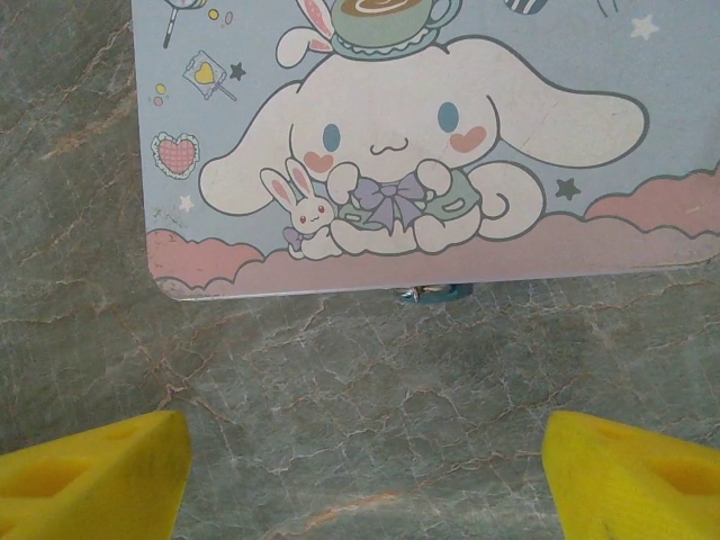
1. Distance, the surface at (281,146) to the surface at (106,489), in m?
About 0.101 m.
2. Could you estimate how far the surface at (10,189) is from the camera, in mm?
The depth is 282 mm.
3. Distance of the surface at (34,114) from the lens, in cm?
Around 27.5 cm.
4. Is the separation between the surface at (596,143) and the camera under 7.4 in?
yes
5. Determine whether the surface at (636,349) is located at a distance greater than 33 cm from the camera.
no
